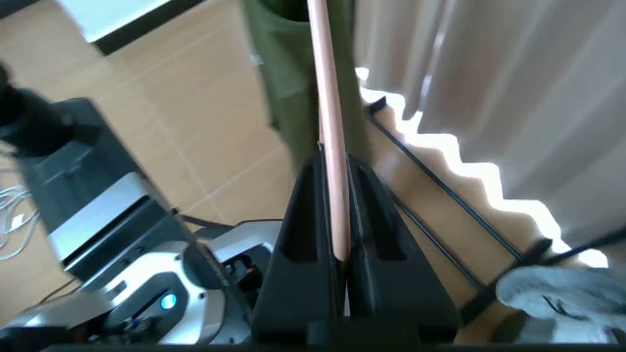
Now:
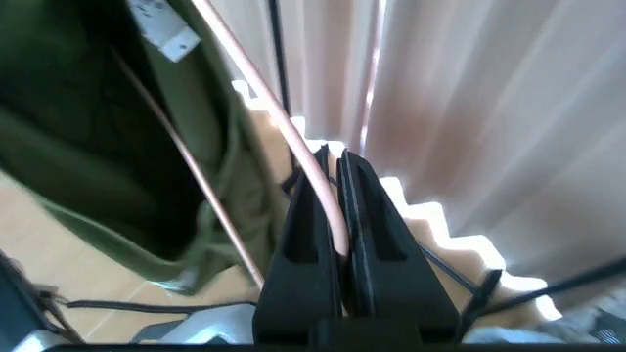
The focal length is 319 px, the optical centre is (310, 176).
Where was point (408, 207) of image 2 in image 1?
[463, 165]
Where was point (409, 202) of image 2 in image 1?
[464, 160]
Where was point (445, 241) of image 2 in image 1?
[498, 201]
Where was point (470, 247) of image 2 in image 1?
[524, 211]
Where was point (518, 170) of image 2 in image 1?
[592, 125]
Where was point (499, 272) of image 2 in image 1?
[549, 241]
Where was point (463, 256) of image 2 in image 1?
[514, 219]
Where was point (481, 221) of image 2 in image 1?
[538, 187]
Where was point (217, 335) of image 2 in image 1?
[260, 244]
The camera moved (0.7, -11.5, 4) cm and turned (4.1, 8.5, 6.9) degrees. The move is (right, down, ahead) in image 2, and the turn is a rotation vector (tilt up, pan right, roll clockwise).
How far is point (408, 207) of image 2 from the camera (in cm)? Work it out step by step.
Match in image 1: (463, 165)
Lens distortion: small
With the camera's turn undone = (463, 165) rotated by (-4.1, -8.5, -6.9) degrees = (407, 173)
Parallax in y = 173 − 207 = -34 px
Pixels from centre = 173 − 176 = -3 px
Depth = (focal length × move down − pixels from centre × move ahead) ÷ parallax = (319 × (-11.5) − (-3) × 4) ÷ (-34) = (-3668.5 − (-12)) ÷ (-34) = -3656.5 ÷ (-34) = 107.5 cm
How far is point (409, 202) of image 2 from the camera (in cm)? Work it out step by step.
Match in image 1: (464, 160)
Lens distortion: small
With the camera's turn undone = (464, 160) rotated by (-4.1, -8.5, -6.9) degrees = (407, 169)
Parallax in y = 169 − 202 = -33 px
Pixels from centre = 169 − 176 = -7 px
Depth = (focal length × move down − pixels from centre × move ahead) ÷ parallax = (319 × (-11.5) − (-7) × 4) ÷ (-33) = (-3668.5 − (-28)) ÷ (-33) = -3640.5 ÷ (-33) = 110.3 cm
